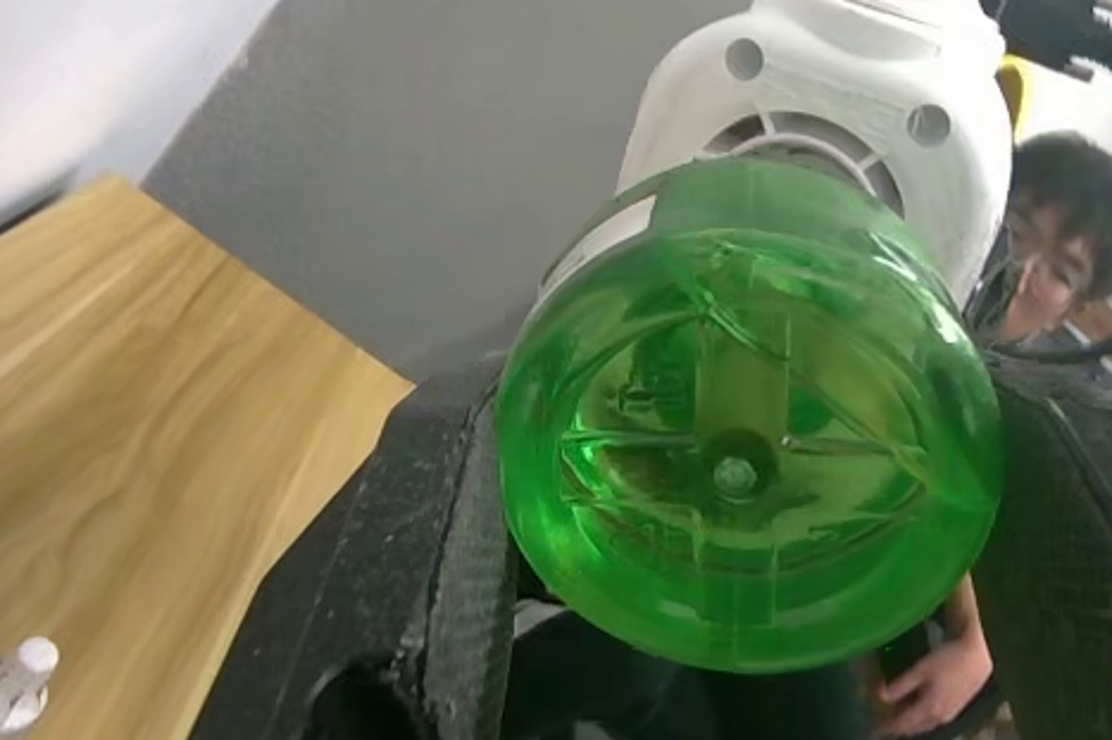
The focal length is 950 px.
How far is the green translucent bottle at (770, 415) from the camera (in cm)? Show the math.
Real size: about 4.3 cm
Opposite edges: (501, 415), (996, 415)
Apparent size = 996 - 501 = 495 px
Distance from the camera = focal length * real size / apparent size = 950 * 4.3 / 495 = 8.3 cm
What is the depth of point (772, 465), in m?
0.086
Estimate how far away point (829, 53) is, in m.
0.137
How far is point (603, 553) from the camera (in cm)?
9.0
